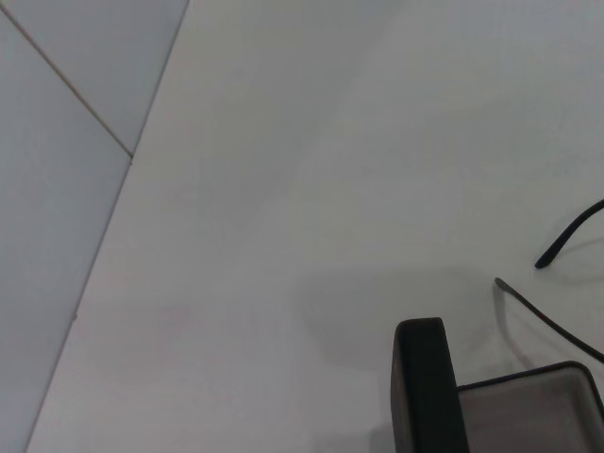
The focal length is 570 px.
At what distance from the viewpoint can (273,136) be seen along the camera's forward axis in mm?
416

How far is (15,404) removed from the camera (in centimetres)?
33.3

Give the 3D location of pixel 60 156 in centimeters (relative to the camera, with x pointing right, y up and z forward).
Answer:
(-15.7, 4.9, 38.8)

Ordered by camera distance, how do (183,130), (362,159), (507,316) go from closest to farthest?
(507,316) < (362,159) < (183,130)

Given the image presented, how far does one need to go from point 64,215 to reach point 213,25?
243 mm

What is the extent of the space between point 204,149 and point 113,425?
0.672 ft

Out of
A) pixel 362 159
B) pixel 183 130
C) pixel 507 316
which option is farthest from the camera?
pixel 183 130

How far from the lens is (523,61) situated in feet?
1.216

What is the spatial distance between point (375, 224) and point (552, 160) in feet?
0.338

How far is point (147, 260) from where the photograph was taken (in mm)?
389

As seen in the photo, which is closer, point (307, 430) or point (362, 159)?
point (307, 430)

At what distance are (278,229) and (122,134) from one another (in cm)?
16.9

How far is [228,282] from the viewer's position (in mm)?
354

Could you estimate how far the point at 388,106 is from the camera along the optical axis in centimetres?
39.2

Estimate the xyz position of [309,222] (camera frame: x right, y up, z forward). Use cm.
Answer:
(0.8, 0.4, 35.9)

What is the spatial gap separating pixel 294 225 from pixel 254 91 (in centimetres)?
14.5

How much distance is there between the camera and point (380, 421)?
275mm

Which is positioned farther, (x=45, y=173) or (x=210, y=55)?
(x=210, y=55)

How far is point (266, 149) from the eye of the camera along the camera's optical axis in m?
0.410

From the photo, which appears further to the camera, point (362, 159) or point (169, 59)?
point (169, 59)

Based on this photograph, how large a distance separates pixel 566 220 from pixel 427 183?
0.260 ft

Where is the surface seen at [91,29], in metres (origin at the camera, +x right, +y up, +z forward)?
(-0.152, 0.149, 0.432)

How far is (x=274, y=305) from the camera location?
333 millimetres
